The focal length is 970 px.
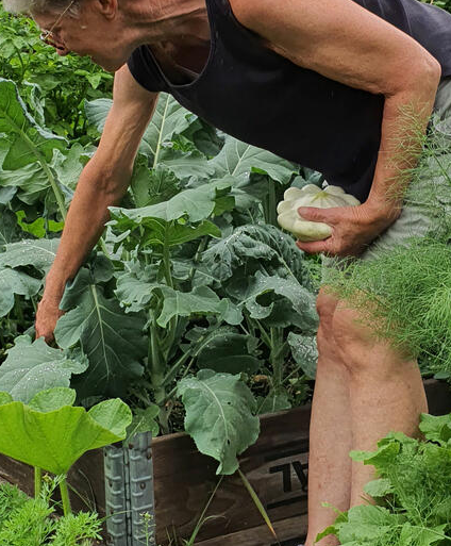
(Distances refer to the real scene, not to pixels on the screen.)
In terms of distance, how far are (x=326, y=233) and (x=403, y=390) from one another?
0.38 meters

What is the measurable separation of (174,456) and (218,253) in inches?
24.8

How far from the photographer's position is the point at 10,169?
2.98 metres

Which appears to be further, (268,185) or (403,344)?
(268,185)

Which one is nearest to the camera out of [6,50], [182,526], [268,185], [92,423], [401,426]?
[92,423]

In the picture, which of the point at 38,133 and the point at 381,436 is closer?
the point at 381,436

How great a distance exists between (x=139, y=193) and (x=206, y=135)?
0.71 m

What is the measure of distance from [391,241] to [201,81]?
547 mm

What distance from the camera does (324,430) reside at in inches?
89.2

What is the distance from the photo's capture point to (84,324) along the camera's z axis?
2.58 m

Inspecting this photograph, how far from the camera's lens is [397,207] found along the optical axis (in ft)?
6.83

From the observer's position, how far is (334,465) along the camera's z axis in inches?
88.5

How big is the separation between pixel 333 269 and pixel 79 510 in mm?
1068

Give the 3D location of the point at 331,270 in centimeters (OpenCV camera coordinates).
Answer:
(24, 0, 217)

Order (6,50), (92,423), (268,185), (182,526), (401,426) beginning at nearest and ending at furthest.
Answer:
(92,423), (401,426), (182,526), (268,185), (6,50)

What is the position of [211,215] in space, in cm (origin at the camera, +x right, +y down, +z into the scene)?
(-3, -14, 234)

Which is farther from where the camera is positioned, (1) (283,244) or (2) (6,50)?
(2) (6,50)

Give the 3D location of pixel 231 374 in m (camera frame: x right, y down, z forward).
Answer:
(0.02, 0.28, 2.70)

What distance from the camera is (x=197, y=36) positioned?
2.23 m

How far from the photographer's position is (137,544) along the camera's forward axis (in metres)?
2.46

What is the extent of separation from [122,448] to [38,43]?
3168mm

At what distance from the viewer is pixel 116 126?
2681 mm

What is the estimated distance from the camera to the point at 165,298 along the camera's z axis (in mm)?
2452
